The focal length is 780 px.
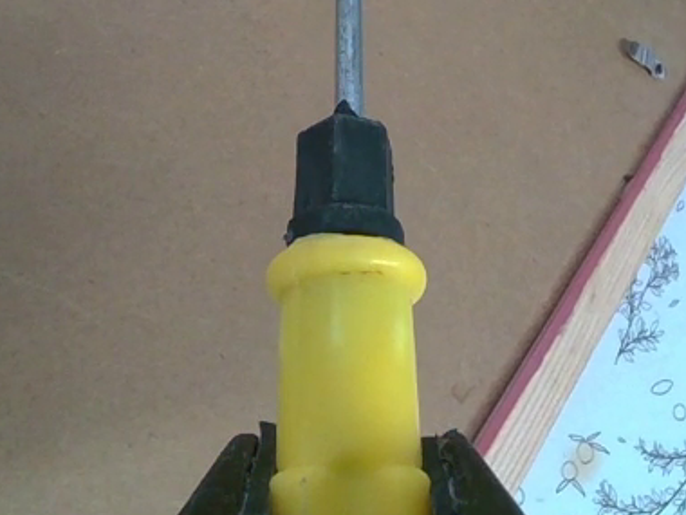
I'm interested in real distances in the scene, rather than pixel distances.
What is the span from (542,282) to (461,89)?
0.065 m

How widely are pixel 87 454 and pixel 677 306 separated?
0.212 meters

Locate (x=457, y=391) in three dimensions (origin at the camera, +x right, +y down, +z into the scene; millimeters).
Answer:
(32, 37, 222)

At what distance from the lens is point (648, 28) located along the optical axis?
0.953 feet

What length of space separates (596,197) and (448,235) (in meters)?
0.065

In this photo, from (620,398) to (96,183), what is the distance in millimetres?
183

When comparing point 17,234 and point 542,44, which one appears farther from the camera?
point 542,44

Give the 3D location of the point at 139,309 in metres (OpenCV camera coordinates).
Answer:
(-0.047, 0.012, 0.183)

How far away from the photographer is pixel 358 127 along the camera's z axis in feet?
0.322

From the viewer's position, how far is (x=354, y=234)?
0.090 m

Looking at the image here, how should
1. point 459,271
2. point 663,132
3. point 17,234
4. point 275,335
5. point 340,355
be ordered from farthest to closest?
point 663,132, point 459,271, point 275,335, point 17,234, point 340,355

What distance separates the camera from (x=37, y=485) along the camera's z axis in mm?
168

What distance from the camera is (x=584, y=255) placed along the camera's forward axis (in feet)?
0.834

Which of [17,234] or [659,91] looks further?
[659,91]

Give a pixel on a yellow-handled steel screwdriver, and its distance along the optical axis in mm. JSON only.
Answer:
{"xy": [342, 306], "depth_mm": 86}

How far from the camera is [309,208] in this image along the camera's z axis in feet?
0.310

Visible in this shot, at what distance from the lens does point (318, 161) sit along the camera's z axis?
97mm

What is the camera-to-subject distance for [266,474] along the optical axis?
8.3 centimetres
